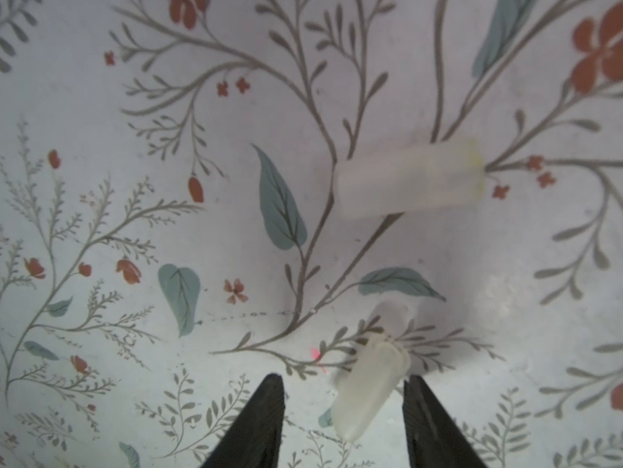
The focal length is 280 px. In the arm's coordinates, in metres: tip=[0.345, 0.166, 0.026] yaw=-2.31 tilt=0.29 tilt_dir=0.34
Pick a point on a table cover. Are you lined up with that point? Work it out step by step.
Table cover: pixel (80, 121)
Going straight down, the gripper lands at: (353, 367)
Gap right in the image ≈ -0.101 m
Gap up in the image ≈ 0.083 m
Image right, in the arm's axes = (cos(yaw), sin(yaw)) = (cos(-2.31), sin(-2.31)) = (-0.674, -0.739)
Image up, in the arm's axes = (-sin(yaw), cos(yaw)) = (0.739, -0.674)
Move = gap right × image right + gap up × image up = -0.101 × (-0.674, -0.739) + 0.083 × (0.739, -0.674) = (0.129, 0.019) m
New position = tip + move = (0.345, 0.166) + (0.129, 0.019) = (0.474, 0.185) m
Length of the move = √(0.129² + 0.019²) = 0.130 m
Lined up (within 0.02 m)? 0.130 ≥ 0.02, so no
